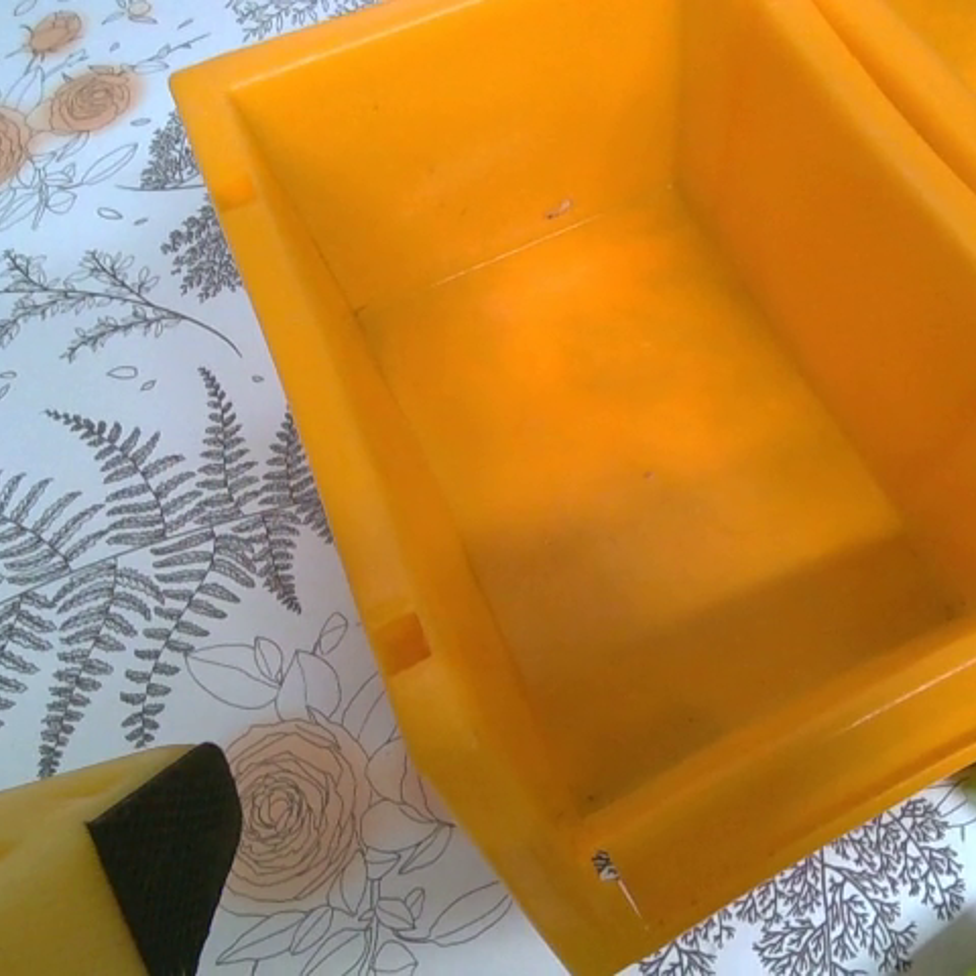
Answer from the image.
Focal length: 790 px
1. Which side would I find the orange container at x=730, y=462 on relative to my fingers, left or right?
right
2. How far must you still advance to be level with the orange container at x=730, y=462, in centimeters?
approx. 11.4 centimetres
